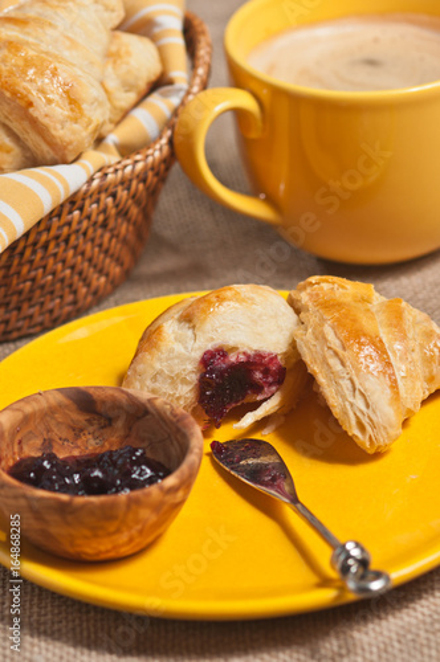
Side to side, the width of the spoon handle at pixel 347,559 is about 0.012 m.
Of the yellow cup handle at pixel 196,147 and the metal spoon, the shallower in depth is the metal spoon.
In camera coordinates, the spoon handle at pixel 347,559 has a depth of 0.433 m.
